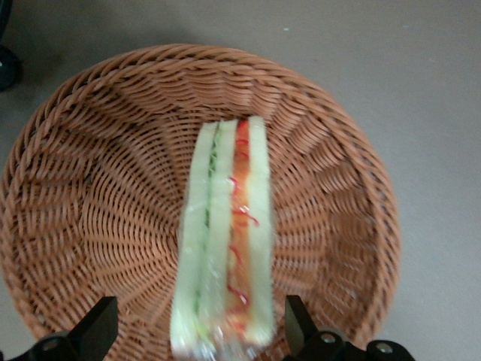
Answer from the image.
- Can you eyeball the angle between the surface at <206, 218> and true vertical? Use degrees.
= 61
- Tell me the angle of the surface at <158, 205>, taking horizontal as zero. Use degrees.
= 4
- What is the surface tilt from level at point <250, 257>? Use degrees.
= 30
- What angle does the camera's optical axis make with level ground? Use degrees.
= 80
